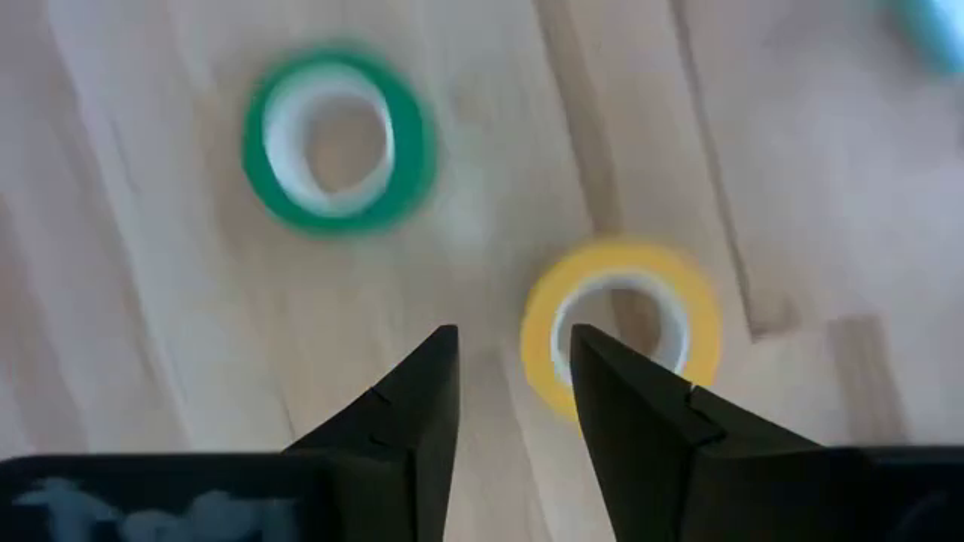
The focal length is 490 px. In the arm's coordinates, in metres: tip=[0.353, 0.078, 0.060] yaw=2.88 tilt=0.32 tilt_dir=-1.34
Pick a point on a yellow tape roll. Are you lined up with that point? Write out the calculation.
Yellow tape roll: at (618, 262)
Spot straight below the gripper: (539, 313)
Offset right in the picture ≈ 0.026 m
Offset up in the picture ≈ 0.017 m
Picture right, in the arm's axes = (cos(yaw), sin(yaw)) = (cos(2.88), sin(2.88)) = (-0.966, 0.259)
Picture up, in the arm's axes = (-sin(yaw), cos(yaw)) = (-0.259, -0.966)
Move = offset right · picture right + offset up · picture up = 0.026 · (-0.966, 0.259) + 0.017 · (-0.259, -0.966) = (-0.030, -0.010) m
New position = tip + move = (0.353, 0.078) + (-0.030, -0.010) = (0.323, 0.068) m
Distance to move = √((-0.030)² + (-0.010)²) = 0.032 m
Lined up (within 0.02 m)? 0.032 ≥ 0.02, so no
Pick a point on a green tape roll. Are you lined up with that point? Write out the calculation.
Green tape roll: at (333, 73)
Spot straight below the gripper: (539, 313)
Offset right in the picture ≈ -0.067 m
Offset up in the picture ≈ 0.078 m
Picture right, in the arm's axes = (cos(yaw), sin(yaw)) = (cos(2.88), sin(2.88)) = (-0.966, 0.259)
Picture up, in the arm's axes = (-sin(yaw), cos(yaw)) = (-0.259, -0.966)
Move = offset right · picture right + offset up · picture up = -0.067 · (-0.966, 0.259) + 0.078 · (-0.259, -0.966) = (0.045, -0.093) m
New position = tip + move = (0.353, 0.078) + (0.045, -0.093) = (0.398, -0.015) m
Distance to move = √(0.045² + (-0.093)²) = 0.103 m
Lined up (within 0.02 m)? 0.103 ≥ 0.02, so no
